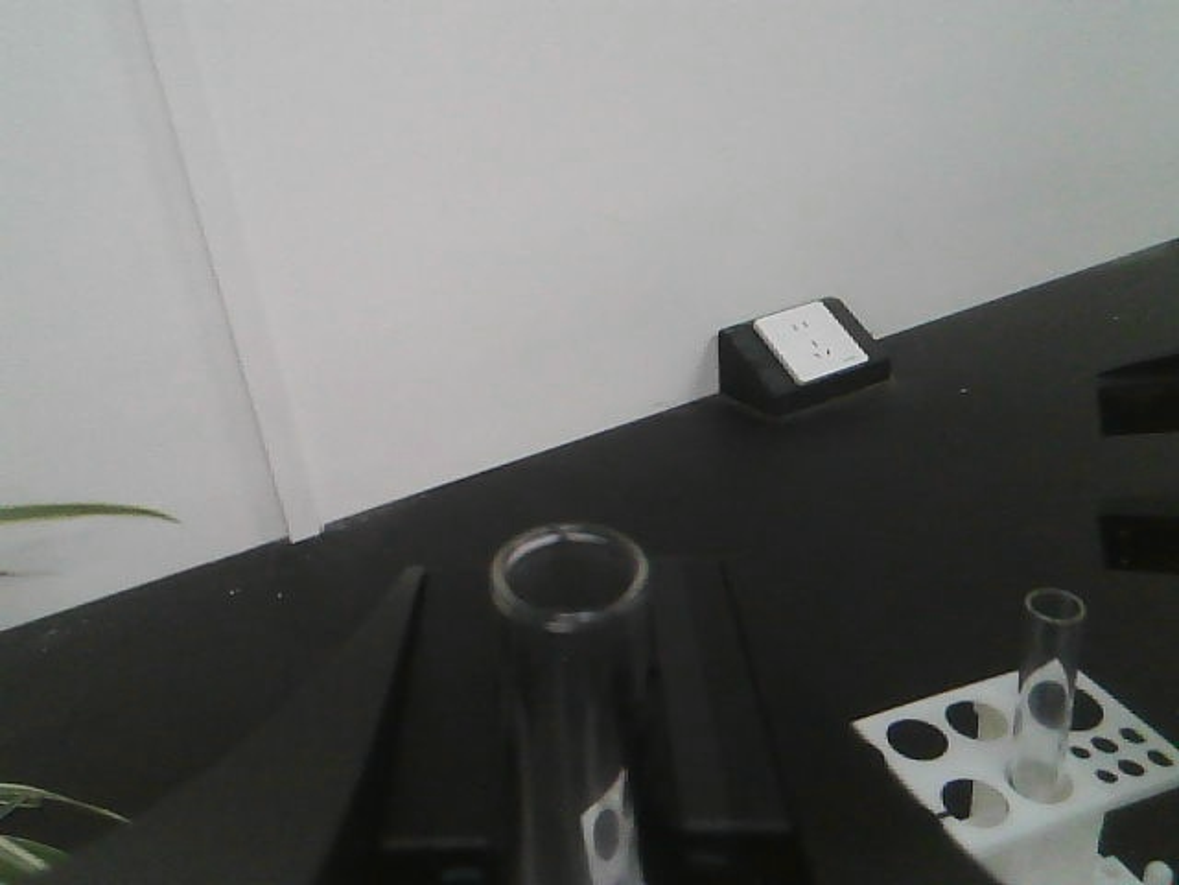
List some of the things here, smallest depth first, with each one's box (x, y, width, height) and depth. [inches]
- clear glass vial: [490, 524, 158, 361]; 3.8 in
- clear glass vial: [1008, 588, 79, 214]; 12.6 in
- white tube rack: [853, 671, 326, 214]; 13.8 in

